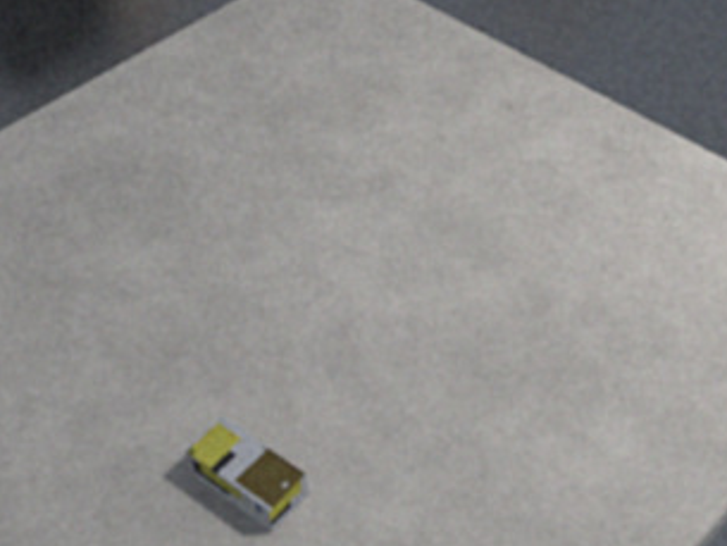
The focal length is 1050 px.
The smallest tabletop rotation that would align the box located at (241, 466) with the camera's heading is 50°.
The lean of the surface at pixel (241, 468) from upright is 90°.
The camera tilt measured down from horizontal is 46°.
